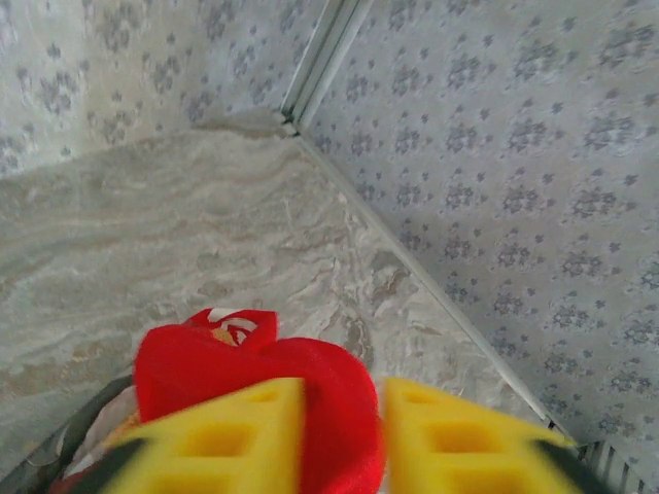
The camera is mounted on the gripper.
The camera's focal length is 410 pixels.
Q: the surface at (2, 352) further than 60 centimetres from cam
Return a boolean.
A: False
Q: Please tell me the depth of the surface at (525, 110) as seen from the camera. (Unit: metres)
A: 0.490
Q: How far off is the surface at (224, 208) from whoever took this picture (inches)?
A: 20.6
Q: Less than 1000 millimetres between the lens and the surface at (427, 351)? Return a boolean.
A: True
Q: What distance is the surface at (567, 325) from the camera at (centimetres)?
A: 57.3
